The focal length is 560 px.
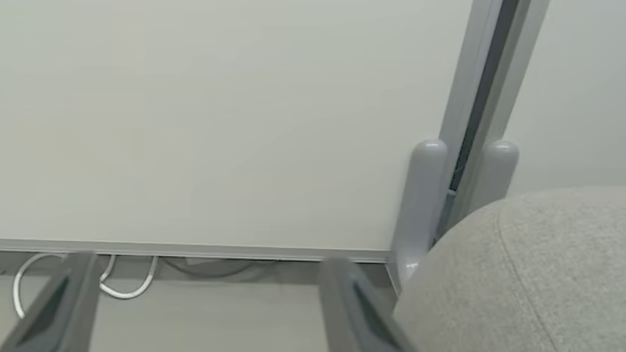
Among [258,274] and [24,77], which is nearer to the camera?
[24,77]

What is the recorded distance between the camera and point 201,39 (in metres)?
0.595

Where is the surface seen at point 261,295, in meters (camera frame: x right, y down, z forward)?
(-0.073, 0.168, 0.774)

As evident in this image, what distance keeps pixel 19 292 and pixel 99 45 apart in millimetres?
377

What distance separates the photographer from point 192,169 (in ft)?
2.199

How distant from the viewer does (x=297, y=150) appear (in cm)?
67.0

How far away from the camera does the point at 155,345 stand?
2.184ft

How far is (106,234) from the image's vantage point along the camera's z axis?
0.705 meters

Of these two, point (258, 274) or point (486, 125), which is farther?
point (258, 274)

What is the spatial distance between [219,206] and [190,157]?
0.078m

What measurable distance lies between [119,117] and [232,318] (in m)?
0.300

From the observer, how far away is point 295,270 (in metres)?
0.828

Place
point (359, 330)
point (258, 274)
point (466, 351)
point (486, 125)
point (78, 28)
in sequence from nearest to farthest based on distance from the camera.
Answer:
point (359, 330) → point (466, 351) → point (78, 28) → point (486, 125) → point (258, 274)

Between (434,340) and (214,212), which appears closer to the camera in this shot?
(434,340)

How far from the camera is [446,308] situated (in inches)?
13.92

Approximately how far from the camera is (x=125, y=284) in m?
0.755

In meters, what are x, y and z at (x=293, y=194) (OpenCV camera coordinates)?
(-0.026, 0.024, 0.701)

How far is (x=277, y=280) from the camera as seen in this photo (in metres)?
0.804

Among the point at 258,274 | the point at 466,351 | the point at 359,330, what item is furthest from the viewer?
the point at 258,274

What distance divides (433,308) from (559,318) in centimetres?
8.9

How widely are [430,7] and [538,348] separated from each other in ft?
1.344

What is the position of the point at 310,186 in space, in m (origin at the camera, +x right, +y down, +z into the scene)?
(-0.005, 0.014, 0.698)

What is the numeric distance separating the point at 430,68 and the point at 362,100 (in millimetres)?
76
